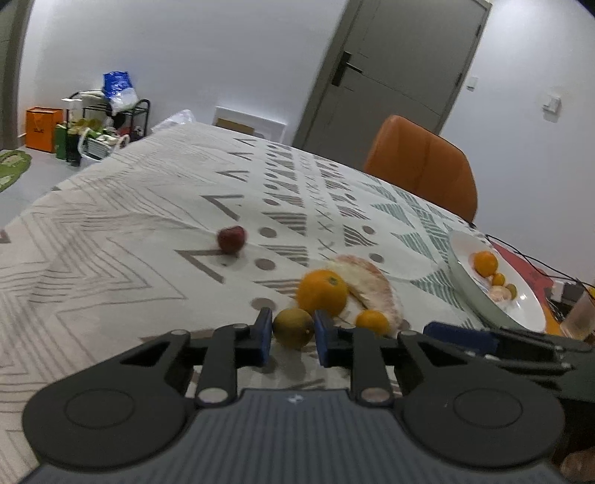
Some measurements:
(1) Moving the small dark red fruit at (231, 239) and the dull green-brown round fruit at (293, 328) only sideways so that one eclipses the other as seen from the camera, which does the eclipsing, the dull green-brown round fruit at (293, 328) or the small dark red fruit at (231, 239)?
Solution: the dull green-brown round fruit
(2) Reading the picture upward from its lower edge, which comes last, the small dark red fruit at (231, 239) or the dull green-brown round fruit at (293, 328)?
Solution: the small dark red fruit
